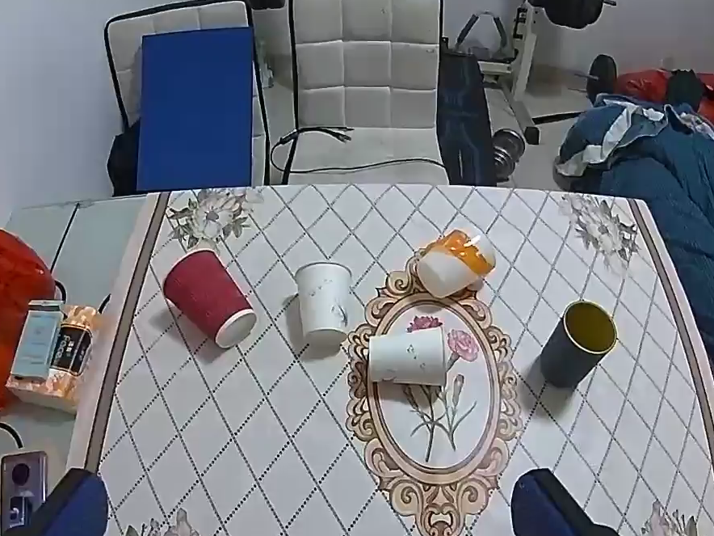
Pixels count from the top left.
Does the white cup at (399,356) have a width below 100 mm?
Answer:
yes
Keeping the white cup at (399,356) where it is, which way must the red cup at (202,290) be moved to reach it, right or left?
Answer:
right
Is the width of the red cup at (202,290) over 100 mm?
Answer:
no
